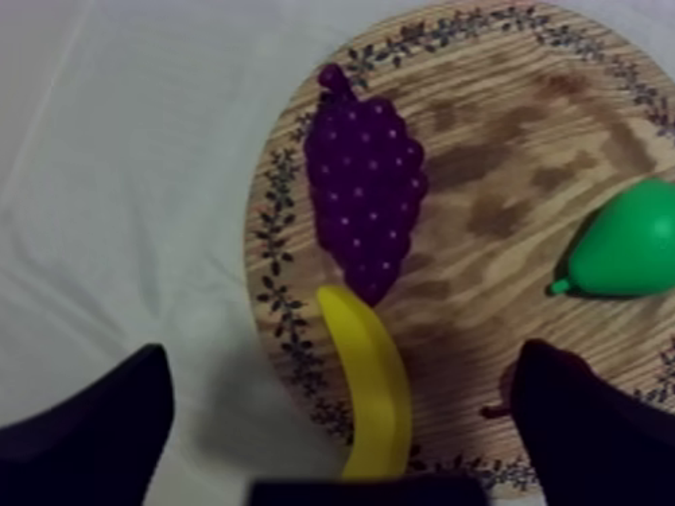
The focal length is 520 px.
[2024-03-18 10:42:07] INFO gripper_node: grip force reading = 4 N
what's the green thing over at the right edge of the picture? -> it looks like a toy green pear, partly cut off by the edge.
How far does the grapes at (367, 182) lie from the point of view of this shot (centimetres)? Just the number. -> 28.1
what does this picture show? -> it shows some toy fruit on a round wooden board with a leafy pattern around its edge, seen from above with dark gripper parts at the bottom.
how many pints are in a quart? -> there are 2 pints in a quart.
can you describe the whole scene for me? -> a round wood-grain board with a vine-like border sits on a pale, slightly wrinkled surface. on it are a purple bunch of toy grapes, a yellow banana, a green pear-shaped piece and a dark reddish item mostly hidden at the lower right. dark gripper fingers reach in from the bottom corners.
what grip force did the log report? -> the log reported a grip force of 4 n.
